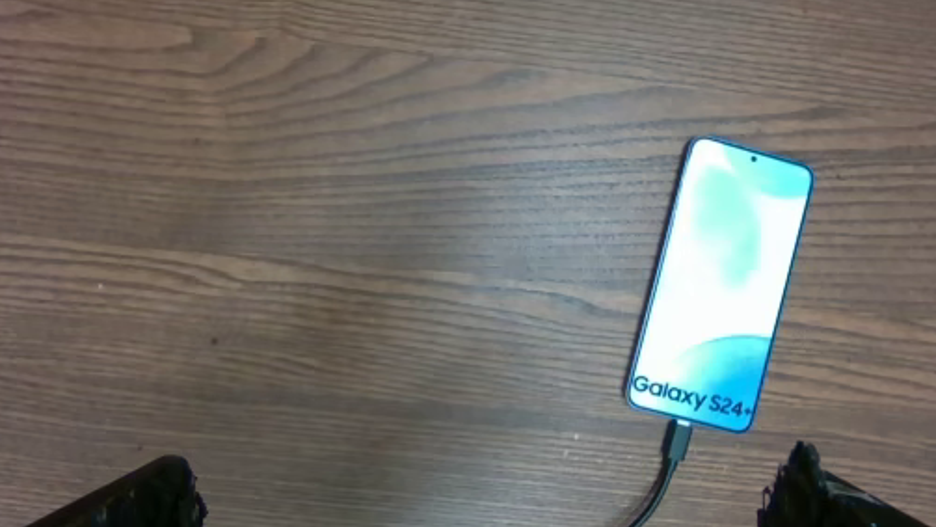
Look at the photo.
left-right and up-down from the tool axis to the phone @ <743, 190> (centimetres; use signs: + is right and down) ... (+14.0, +3.3)
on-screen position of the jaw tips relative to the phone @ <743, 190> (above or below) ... below
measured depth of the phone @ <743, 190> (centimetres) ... 34.0
